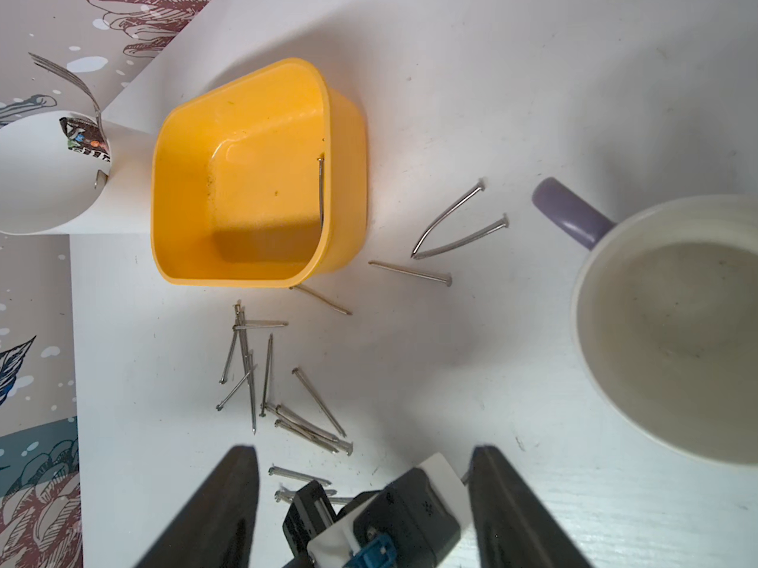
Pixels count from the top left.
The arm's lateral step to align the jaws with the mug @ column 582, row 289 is 3.3 in right.
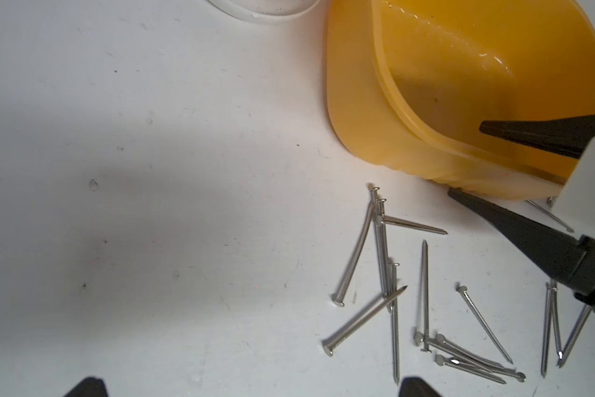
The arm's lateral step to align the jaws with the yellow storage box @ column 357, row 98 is 2.3 in right.
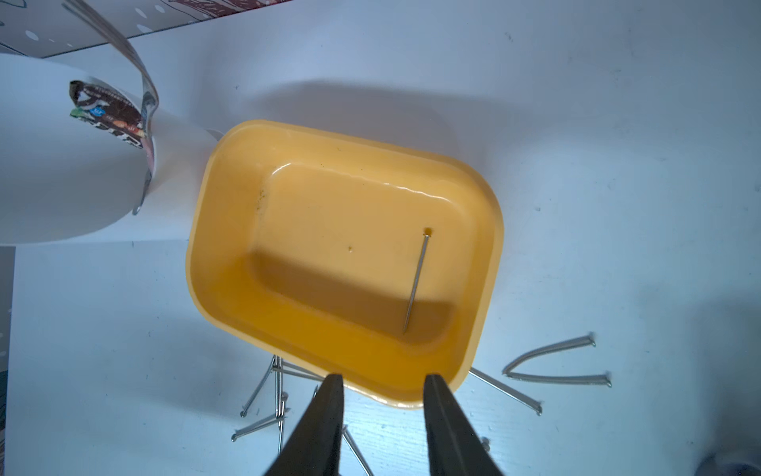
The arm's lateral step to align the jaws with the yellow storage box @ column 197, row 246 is 6.1 in left.
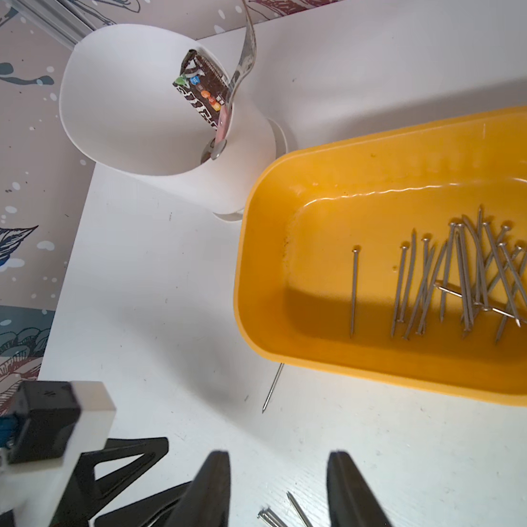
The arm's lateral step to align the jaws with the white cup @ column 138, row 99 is 5.0 in left.
